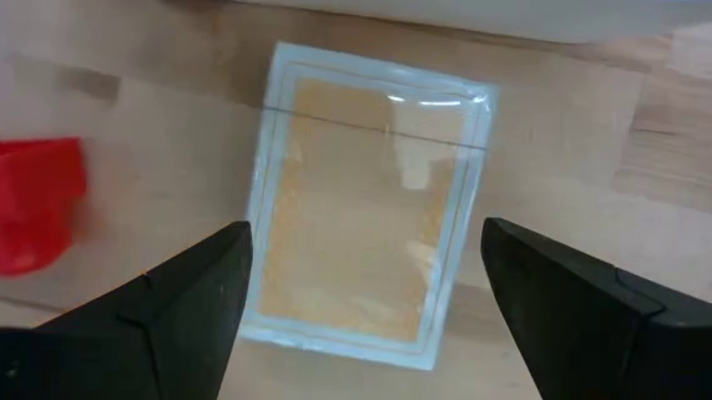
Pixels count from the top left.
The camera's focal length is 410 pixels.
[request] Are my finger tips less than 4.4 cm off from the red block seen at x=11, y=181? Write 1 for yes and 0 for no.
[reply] 0
